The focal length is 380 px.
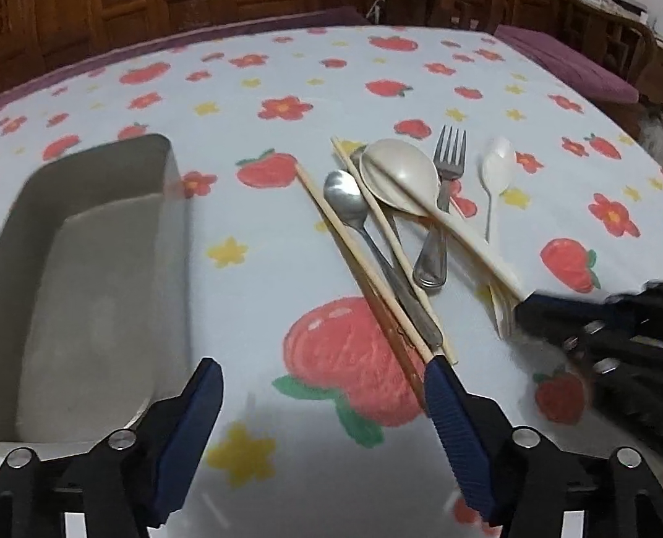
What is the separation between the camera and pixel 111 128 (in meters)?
0.355

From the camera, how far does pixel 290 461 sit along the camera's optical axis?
158 millimetres

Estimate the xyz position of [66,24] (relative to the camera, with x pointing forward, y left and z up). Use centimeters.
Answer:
(84.3, 88.8, 82.5)

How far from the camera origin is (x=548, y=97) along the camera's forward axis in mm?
426

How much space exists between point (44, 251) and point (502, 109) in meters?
0.477

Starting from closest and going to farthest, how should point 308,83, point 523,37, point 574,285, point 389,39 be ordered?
point 574,285, point 308,83, point 389,39, point 523,37

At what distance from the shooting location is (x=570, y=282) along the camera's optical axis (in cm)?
22.4

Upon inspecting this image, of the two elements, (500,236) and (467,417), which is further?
(500,236)

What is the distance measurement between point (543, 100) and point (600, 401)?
1.507ft

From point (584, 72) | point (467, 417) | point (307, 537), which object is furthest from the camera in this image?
point (584, 72)

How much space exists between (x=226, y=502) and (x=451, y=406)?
115 mm

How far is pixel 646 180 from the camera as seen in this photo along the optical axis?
1.043ft

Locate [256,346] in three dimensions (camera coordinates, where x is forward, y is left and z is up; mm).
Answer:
(196, 39, -41)

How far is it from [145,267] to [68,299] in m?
0.059

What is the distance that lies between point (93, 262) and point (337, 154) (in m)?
0.209

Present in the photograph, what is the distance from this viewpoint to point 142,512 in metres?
0.059

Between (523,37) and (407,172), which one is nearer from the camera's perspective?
(407,172)

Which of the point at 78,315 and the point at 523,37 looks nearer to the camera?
the point at 78,315

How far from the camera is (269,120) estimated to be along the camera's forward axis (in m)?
0.346

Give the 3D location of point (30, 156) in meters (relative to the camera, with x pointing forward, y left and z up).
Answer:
(0.333, 0.358, 0.134)

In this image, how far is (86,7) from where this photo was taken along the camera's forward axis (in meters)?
0.835

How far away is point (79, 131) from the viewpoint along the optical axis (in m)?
0.356

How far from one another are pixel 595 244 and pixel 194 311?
0.965 ft
